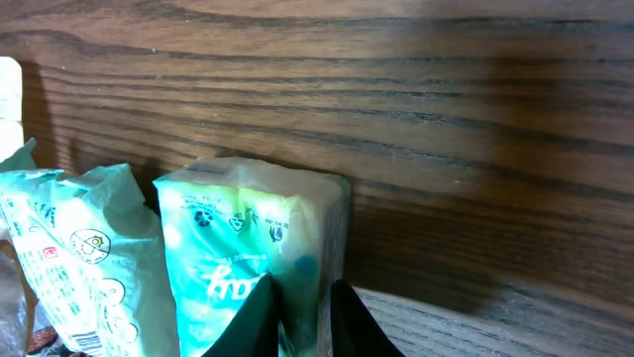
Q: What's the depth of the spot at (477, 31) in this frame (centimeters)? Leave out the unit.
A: 7.1
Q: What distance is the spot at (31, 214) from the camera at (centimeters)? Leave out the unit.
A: 12.0
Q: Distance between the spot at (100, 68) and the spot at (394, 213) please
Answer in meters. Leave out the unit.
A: 0.127
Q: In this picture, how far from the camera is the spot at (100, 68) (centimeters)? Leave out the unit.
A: 12.8
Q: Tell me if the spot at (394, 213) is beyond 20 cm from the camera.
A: No
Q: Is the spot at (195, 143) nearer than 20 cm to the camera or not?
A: Yes
